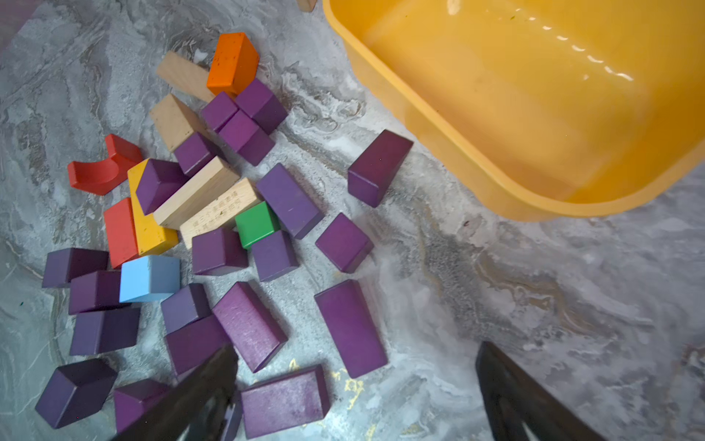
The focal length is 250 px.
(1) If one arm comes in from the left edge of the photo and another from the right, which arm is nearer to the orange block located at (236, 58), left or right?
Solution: Left
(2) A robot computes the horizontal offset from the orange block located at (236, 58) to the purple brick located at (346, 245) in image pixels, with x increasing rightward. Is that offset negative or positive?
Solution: Positive
